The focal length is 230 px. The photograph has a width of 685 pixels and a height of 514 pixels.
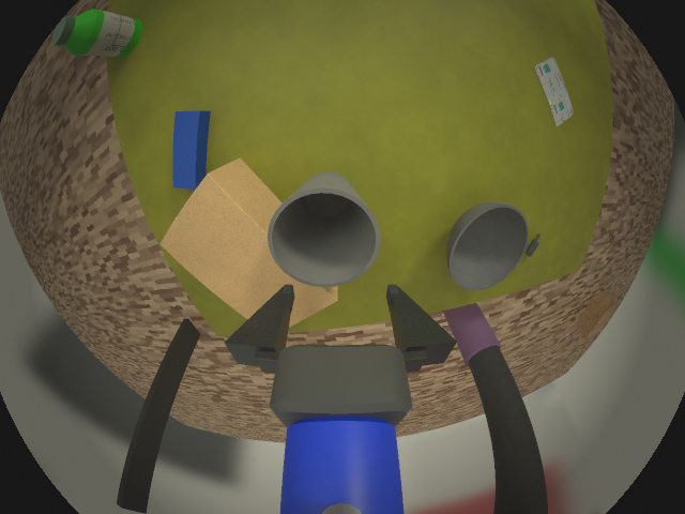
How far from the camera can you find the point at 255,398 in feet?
6.338

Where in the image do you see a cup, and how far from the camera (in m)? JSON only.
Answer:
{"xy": [324, 232], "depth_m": 0.214}

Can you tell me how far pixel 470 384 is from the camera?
6.529 ft

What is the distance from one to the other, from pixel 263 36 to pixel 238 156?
0.419 ft

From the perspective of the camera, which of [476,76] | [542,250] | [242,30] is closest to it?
[242,30]

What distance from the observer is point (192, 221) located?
0.163 meters

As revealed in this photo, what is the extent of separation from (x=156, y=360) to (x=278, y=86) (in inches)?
104.17

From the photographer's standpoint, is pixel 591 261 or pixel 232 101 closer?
pixel 232 101

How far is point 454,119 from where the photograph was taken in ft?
0.604

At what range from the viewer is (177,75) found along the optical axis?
14.0 cm

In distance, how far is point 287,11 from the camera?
0.120 metres

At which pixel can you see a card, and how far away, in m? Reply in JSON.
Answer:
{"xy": [553, 110], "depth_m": 0.158}

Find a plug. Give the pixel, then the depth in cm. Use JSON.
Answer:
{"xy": [533, 245], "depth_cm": 26.0}

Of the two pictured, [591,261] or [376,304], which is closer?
[376,304]

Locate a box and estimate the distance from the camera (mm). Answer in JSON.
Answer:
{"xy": [237, 244], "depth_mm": 178}

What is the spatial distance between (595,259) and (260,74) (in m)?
2.477

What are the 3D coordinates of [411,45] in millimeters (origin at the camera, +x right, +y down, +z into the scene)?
(65, -199, 143)

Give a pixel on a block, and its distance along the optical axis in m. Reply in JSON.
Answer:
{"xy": [189, 148], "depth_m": 0.170}

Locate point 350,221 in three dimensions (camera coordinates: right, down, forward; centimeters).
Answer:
(0.7, -3.3, 20.9)

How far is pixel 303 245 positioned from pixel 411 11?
255mm

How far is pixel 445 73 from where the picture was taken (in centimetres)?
15.7

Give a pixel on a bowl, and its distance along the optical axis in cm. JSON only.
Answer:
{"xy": [486, 244], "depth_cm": 26.1}

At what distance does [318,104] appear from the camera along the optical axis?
0.178 metres
